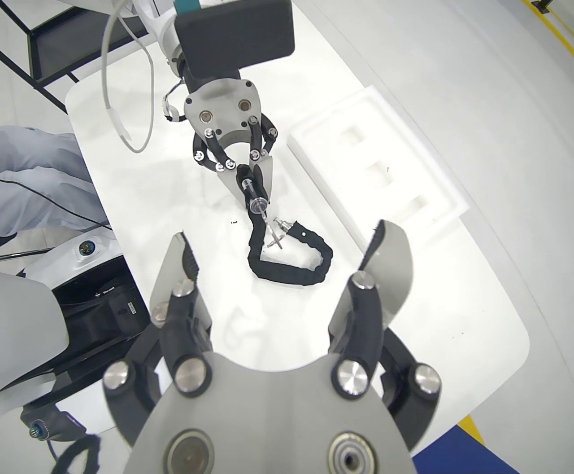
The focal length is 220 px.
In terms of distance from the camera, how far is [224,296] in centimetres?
38.3

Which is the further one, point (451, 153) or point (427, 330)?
point (451, 153)

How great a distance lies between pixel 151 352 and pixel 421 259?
45.6 cm

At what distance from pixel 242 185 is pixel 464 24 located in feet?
7.29

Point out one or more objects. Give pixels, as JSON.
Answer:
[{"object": "black cable lock", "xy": [290, 269]}]

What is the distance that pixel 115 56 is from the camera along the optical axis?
107.0 cm

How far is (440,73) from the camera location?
3.987 feet

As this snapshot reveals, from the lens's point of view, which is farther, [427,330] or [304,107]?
[304,107]

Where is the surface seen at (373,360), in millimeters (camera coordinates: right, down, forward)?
(28, 40, 62)

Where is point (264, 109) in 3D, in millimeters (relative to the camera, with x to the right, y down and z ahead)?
(-35, -247, 447)

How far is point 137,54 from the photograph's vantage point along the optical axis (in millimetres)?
466

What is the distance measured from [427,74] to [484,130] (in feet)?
1.56

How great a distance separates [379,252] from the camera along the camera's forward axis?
81 millimetres

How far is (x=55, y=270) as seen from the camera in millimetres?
620

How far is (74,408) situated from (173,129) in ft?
2.74

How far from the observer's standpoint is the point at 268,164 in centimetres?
22.1

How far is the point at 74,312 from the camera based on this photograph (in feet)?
2.08

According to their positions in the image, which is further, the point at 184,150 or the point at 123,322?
the point at 123,322
